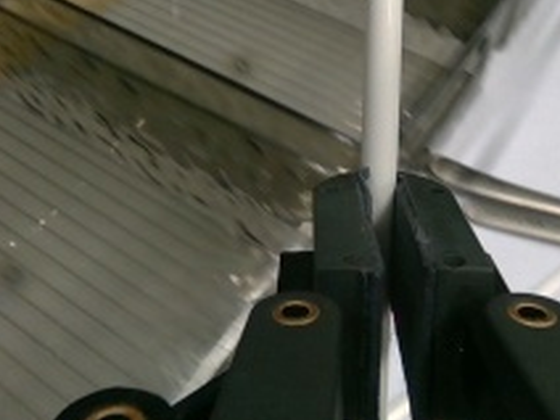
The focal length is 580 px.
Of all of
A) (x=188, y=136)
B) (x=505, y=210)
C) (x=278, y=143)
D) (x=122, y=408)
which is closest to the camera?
(x=122, y=408)

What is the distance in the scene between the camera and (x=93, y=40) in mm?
255

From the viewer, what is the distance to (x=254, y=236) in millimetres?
277

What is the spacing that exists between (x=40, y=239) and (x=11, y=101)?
99mm

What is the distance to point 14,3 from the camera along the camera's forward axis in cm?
28.6

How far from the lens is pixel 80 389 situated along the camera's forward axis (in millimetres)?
241

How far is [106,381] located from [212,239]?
0.077 metres

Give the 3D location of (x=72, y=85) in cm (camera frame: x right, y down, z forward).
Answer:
(-9.8, -5.9, 27.8)

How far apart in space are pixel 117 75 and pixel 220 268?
9.6 centimetres

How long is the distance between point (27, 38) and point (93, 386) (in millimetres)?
159

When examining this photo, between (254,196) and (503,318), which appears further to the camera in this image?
(254,196)

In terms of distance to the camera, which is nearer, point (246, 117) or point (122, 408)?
point (122, 408)

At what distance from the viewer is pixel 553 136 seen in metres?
0.315

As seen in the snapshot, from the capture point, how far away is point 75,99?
286 mm

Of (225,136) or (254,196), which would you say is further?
(254,196)

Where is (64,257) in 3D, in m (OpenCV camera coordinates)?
(-0.099, 0.022, 0.275)

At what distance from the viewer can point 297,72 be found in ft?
1.140

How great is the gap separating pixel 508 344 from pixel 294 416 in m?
0.026

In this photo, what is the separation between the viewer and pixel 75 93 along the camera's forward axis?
0.283m

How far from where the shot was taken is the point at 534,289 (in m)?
0.261

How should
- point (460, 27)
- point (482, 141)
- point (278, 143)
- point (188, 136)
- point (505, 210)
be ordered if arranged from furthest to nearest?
point (460, 27)
point (482, 141)
point (505, 210)
point (188, 136)
point (278, 143)

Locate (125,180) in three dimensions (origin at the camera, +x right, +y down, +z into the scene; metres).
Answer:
(-0.078, -0.015, 0.301)

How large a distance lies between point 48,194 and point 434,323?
26.0cm
